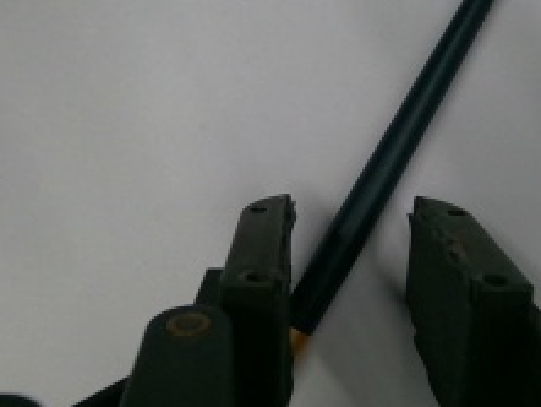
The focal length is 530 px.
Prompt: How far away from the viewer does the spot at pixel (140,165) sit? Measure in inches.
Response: About 4.9 inches from the camera.

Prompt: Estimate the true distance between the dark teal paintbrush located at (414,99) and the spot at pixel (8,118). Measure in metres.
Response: It's about 0.096 metres.

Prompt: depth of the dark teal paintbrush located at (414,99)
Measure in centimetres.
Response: That's 11.4 centimetres.

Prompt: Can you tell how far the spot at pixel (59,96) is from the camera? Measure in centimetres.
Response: Approximately 12.9 centimetres.

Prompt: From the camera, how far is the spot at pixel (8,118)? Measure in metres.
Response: I'd say 0.131 metres.

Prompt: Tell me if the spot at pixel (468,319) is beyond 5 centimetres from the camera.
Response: yep

